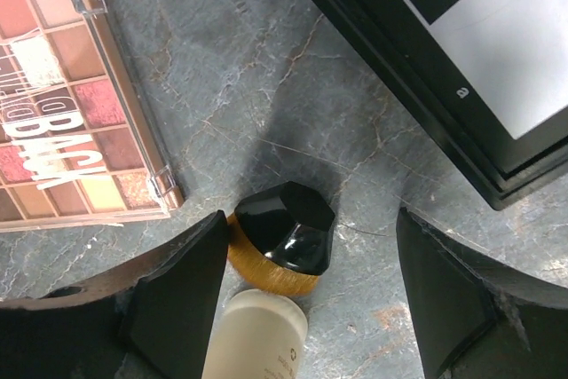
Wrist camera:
What's the approach distance from the fingertips to the eyeshadow palette near (55,162) (cm)?
Answer: 2.7 cm.
Say how far the tool tip is from the cream bottle near (253,358). Give it in cm.
Answer: 6.1 cm.
How far must I translate sideways so my jaws align with the eyeshadow palette near (55,162) (cm)?
Answer: 11.1 cm left.
